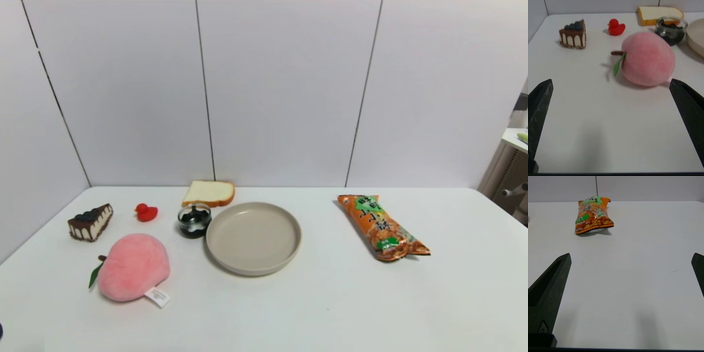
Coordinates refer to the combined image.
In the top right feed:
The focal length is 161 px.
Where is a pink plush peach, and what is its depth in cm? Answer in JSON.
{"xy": [646, 59], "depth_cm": 28.4}
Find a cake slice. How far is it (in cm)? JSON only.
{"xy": [572, 34], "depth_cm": 40.9}
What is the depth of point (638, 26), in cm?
50.9
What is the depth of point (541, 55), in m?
0.426
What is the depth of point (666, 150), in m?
0.244
